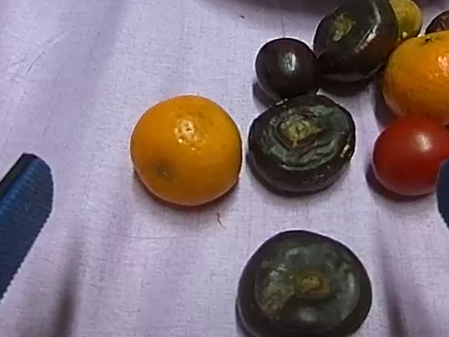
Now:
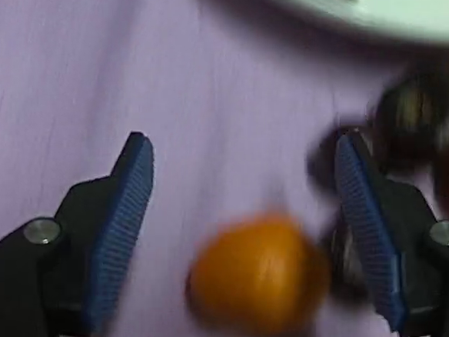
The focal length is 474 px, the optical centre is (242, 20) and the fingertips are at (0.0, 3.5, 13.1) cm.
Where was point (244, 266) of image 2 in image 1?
[168, 126]
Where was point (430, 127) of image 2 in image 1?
[349, 38]
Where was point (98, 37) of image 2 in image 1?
[101, 7]
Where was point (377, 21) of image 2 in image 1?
out of view
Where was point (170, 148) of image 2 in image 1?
[144, 75]
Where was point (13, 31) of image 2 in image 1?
[41, 9]
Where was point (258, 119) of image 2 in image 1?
[217, 53]
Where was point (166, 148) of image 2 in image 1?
[141, 76]
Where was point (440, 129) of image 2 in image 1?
[359, 39]
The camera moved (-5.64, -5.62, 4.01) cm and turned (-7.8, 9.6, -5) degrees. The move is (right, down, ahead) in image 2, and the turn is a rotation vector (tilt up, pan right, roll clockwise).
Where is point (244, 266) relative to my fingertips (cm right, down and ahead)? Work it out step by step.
Match in image 1: (168, 126)
Lens distortion: too large to triangulate
Estimated depth ≈ 11.4 cm
Right of the camera ≈ 0.1 cm
Down from the camera ≈ 6.5 cm
From the fingertips = (right, down, depth) − fingertips = (0.1, 6.5, 11.4) − (0.0, 3.5, 13.1) = (0.1, 3.0, -1.7) cm
Is that point where the fingertips would close? no
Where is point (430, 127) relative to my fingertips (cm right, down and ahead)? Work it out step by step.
Match in image 1: (349, 38)
Lens distortion: too large to triangulate
Estimated depth ≈ 16.1 cm
Right of the camera ≈ 6.9 cm
Down from the camera ≈ 3.9 cm
From the fingertips = (right, down, depth) − fingertips = (6.9, 3.9, 16.1) − (0.0, 3.5, 13.1) = (6.9, 0.4, 3.0) cm
Is that point where the fingertips would close? no
